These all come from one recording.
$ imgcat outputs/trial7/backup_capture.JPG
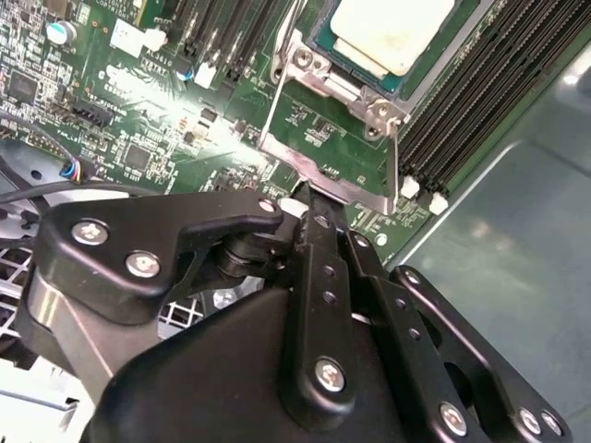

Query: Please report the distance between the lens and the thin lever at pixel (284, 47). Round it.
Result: About 17 centimeters.
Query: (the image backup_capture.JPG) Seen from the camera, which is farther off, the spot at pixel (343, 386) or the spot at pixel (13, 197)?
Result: The spot at pixel (13, 197).
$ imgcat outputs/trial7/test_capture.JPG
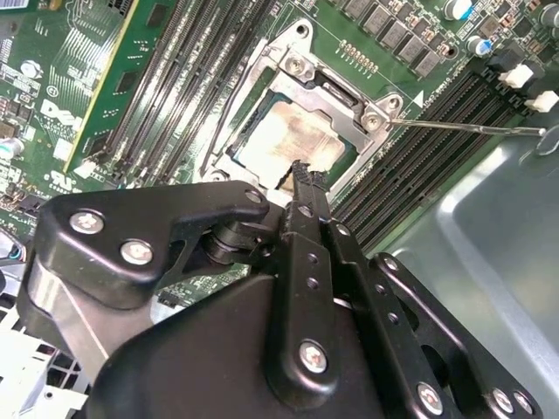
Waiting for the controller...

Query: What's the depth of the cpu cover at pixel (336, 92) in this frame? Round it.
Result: About 16 centimeters.
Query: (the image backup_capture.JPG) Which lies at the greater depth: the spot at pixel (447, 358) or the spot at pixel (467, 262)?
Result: The spot at pixel (467, 262).
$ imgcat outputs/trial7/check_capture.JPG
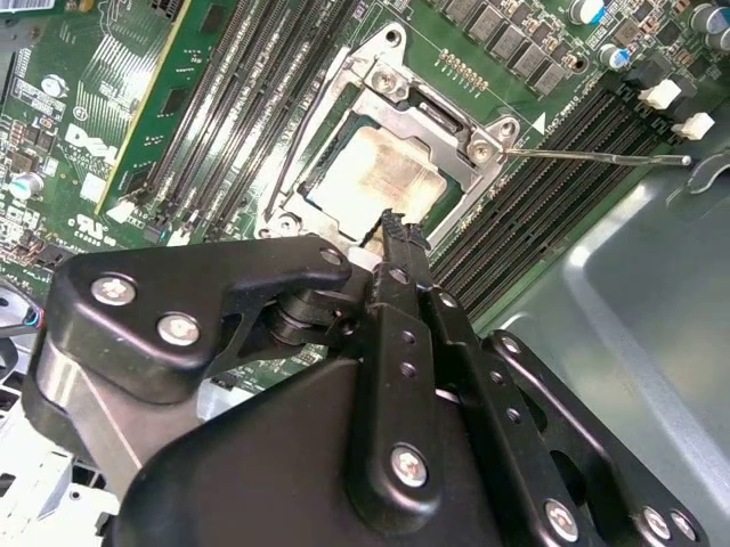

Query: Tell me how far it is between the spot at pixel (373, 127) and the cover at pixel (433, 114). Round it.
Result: About 2 centimeters.
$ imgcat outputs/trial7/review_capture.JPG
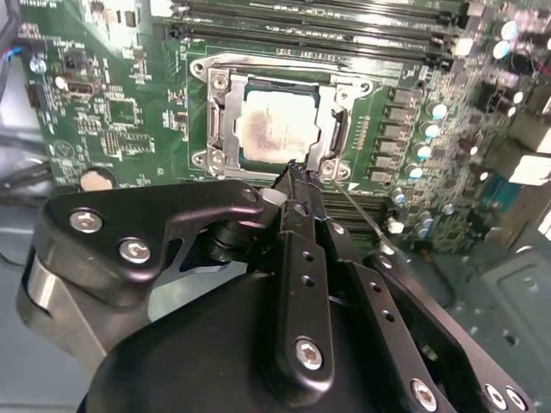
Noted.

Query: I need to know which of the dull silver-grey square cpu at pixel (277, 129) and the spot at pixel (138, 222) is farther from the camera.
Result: The dull silver-grey square cpu at pixel (277, 129).
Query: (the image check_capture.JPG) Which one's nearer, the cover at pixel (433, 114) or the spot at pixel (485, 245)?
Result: The cover at pixel (433, 114).
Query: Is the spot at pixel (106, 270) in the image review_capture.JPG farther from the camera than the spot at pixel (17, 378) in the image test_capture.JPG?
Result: No.
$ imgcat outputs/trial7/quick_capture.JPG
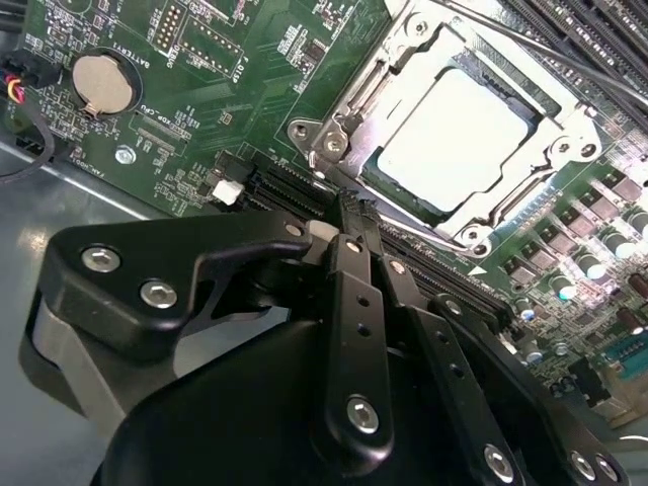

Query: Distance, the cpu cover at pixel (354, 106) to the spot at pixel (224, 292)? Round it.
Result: About 8 centimeters.
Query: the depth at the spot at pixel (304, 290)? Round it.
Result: About 11 centimeters.
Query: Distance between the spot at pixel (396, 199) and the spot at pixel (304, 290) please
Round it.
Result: About 7 centimeters.
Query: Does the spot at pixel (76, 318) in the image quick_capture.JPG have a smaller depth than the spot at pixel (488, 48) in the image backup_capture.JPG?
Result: Yes.
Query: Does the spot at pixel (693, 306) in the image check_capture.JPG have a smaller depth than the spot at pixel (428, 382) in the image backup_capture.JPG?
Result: No.
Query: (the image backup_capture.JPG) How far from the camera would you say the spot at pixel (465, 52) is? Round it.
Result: About 17 centimeters.
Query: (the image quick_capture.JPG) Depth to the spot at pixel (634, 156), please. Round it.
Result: About 15 centimeters.
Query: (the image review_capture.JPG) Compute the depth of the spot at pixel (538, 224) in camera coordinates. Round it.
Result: About 21 centimeters.
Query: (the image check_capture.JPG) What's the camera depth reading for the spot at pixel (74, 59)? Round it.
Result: About 16 centimeters.
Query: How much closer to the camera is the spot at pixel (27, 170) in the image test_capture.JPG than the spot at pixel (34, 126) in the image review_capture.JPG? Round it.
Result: 3 centimeters.
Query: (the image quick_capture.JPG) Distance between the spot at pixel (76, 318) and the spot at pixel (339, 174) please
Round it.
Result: About 11 centimeters.
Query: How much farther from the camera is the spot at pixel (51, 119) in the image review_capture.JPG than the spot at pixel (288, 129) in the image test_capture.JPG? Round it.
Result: 3 centimeters.
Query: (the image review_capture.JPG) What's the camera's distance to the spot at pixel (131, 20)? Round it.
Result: About 17 centimeters.
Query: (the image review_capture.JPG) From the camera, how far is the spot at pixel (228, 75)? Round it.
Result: About 18 centimeters.
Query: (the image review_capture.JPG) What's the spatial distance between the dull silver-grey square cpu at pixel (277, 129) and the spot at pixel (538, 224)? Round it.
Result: About 17 centimeters.
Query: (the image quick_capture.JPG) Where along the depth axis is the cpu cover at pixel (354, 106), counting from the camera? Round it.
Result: About 14 centimeters.
